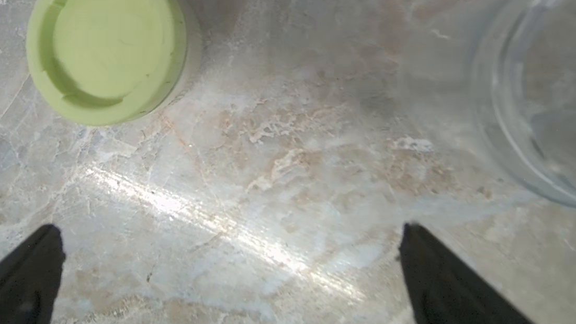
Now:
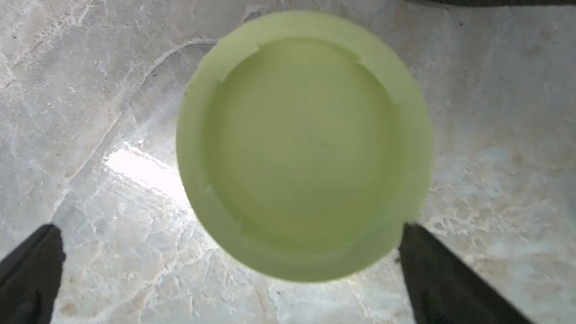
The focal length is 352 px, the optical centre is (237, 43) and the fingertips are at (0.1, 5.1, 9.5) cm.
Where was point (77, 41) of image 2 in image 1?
[3, 15]
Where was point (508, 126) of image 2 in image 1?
[312, 49]
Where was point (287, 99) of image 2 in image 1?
[98, 15]
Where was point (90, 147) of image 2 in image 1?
[13, 92]
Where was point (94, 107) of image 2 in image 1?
[15, 62]
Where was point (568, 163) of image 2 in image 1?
[358, 73]
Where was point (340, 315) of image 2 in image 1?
[199, 205]
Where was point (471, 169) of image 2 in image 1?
[288, 84]
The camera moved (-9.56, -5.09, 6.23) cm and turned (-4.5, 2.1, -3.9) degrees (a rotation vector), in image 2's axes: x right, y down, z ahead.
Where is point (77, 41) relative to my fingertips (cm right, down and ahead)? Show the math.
In image 1: (3, 15)
Lens distortion: small
Corrected for the turn = (3, 15) rotated by (4.5, -2.1, 3.9) degrees = (-15, -31)
Shift in x = -15 − 77 = -92 px
Pixels from centre = -15 − 237 = -252 px
Depth = (focal length × move right − pixels from centre × move ahead) / shift = (352 × (-9.56) − (-252) × 6.23) / (-92) = (-3365.12 − (-1569.96)) / (-92) = -1795.16 / (-92) = 19.5 cm
Right of the camera = (x − centre x) × depth / focal length = (77 − 237) × 19.5 / 352 = -8.9 cm
Down from the camera = (y − centre y) × depth / focal length = (41 − 43) × 19.5 / 352 = -0.1 cm
From the fingertips = (right, down, depth) − fingertips = (-8.9, -0.1, 19.5) − (0.1, 5.1, 9.5) = (-9.0, -5.2, 10.0) cm
Between the fingers? no
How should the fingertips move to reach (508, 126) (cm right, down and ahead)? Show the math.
In image 1: (312, 49)
Lens distortion: small
Corrected for the turn = (312, 49) rotated by (4.5, -2.1, 3.9) degrees = (299, 26)
Shift in x = 299 − 508 = -209 px
Pixels from centre = 299 − 237 = 62 px
Depth = (focal length × move right − pixels from centre × move ahead) / shift = (352 × (-9.56) − 62 × 6.23) / (-209) = (-3365.12 − 386.26) / (-209) = -3751.38 / (-209) = 17.9 cm
Right of the camera ≈ 13.8 cm
Down from the camera ≈ 4.0 cm
From the fingertips = (right, down, depth) − fingertips = (13.8, 4.0, 17.9) − (0.1, 5.1, 9.5) = (13.7, -1.1, 8.4) cm
Between the fingers? no
